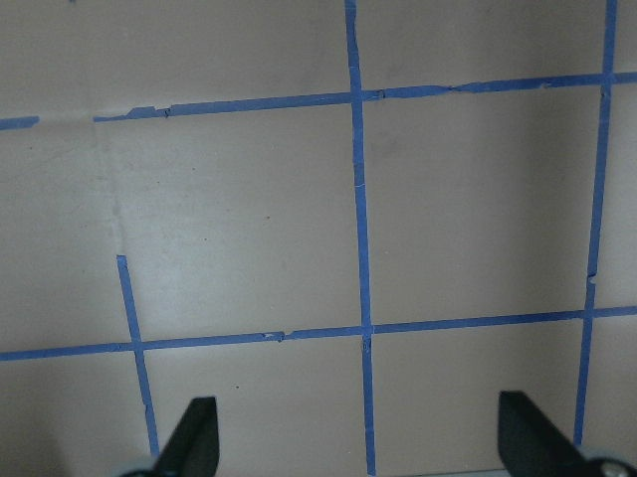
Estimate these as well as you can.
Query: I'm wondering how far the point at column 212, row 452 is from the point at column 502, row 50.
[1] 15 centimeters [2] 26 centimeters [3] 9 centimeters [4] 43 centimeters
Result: 4
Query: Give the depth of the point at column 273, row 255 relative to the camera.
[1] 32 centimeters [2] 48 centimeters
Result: 2
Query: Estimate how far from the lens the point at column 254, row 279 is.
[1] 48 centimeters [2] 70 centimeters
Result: 1
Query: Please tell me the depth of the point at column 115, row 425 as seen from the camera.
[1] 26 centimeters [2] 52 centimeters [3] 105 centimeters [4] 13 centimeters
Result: 2
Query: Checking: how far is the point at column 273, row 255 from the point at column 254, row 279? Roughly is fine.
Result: 3 centimeters
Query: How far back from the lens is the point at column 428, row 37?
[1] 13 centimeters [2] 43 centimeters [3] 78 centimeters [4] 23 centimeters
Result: 2
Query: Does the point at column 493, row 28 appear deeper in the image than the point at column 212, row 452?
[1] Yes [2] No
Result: 1
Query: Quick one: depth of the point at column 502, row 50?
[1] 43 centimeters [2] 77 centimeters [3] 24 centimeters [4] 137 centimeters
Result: 1
